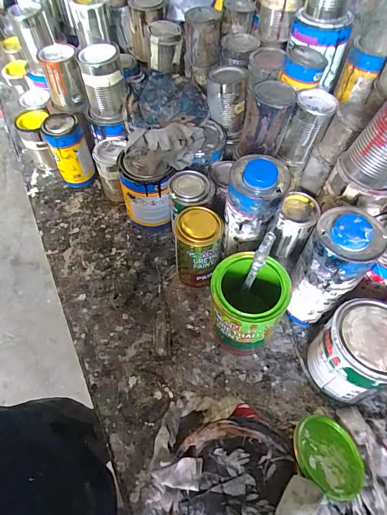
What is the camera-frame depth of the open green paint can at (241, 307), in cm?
49.2
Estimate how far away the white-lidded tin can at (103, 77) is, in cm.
60.1
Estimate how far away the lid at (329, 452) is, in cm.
42.1
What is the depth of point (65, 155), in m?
0.63
